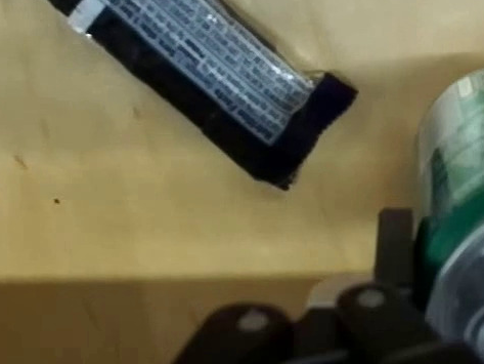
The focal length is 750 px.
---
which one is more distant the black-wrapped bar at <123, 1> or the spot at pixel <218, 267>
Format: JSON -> {"value": "spot at pixel <218, 267>"}
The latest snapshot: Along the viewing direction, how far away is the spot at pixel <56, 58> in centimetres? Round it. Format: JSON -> {"value_cm": 27}
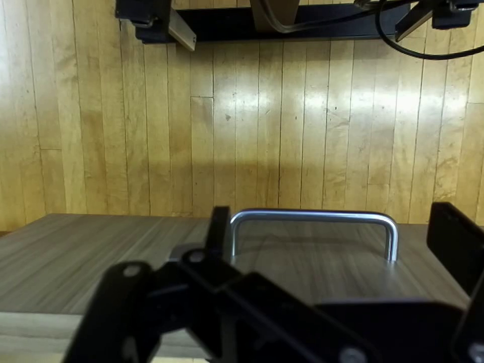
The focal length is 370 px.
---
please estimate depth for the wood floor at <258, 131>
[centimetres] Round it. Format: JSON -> {"value_cm": 96}
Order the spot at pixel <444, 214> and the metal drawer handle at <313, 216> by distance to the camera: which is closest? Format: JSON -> {"value": "spot at pixel <444, 214>"}
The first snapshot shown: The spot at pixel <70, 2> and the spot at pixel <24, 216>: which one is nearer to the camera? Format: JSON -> {"value": "spot at pixel <70, 2>"}
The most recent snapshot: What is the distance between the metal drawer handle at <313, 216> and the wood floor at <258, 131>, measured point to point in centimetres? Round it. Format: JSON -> {"value_cm": 76}
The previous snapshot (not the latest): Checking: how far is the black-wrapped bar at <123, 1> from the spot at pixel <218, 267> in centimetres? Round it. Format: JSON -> {"value_cm": 11}
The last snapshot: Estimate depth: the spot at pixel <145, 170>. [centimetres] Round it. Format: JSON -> {"value_cm": 100}
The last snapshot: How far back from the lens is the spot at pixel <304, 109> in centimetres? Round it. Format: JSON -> {"value_cm": 94}
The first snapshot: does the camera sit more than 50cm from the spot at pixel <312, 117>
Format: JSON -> {"value": false}
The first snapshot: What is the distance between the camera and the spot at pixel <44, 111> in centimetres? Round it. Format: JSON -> {"value_cm": 28}
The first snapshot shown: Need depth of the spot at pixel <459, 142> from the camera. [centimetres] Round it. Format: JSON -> {"value_cm": 16}
